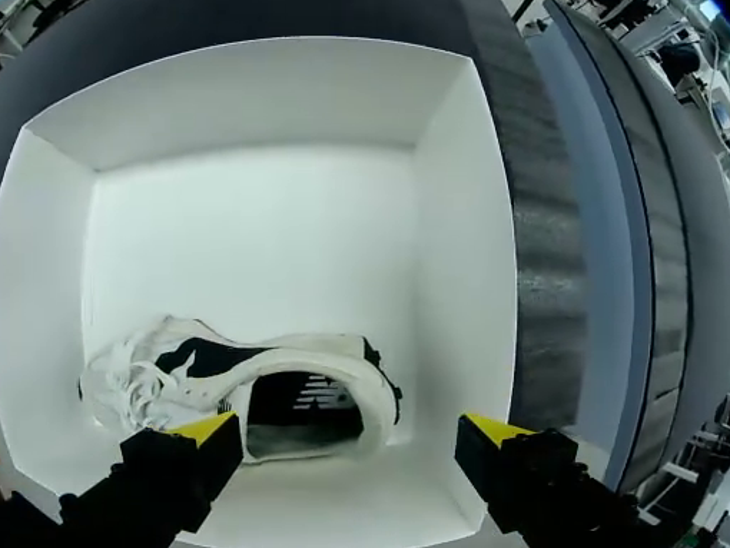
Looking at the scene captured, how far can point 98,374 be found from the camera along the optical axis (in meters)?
0.17

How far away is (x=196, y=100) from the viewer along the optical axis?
0.602ft

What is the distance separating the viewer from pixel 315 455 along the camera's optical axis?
17.0cm

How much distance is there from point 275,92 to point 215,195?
11.9 cm

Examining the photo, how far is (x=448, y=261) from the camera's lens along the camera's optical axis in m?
0.21

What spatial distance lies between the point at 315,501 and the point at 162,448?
137mm

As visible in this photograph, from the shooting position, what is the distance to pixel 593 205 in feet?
1.11

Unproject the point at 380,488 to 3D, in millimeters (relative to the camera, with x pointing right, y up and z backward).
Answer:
(12, -146, -169)

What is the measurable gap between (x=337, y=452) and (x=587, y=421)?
41.8cm

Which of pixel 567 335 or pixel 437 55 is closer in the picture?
pixel 437 55

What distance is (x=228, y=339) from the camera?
0.25 m

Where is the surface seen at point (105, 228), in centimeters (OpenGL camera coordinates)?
(-28.2, 6.0, -23.8)

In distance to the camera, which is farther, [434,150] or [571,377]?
[571,377]

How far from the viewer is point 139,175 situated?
9.87 inches

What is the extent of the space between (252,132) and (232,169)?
1.68 inches

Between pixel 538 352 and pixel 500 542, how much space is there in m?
0.28

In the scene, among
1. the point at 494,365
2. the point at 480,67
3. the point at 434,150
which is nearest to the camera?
the point at 494,365

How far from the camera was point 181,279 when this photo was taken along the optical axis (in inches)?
9.70

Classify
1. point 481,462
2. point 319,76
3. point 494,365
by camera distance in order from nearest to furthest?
point 481,462, point 494,365, point 319,76

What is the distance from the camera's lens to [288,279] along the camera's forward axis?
26.1cm

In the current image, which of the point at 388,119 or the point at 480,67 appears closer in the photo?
the point at 388,119

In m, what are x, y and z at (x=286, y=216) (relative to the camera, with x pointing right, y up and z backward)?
(-0.071, 0.053, -0.268)

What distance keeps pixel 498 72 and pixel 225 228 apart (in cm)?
41.8
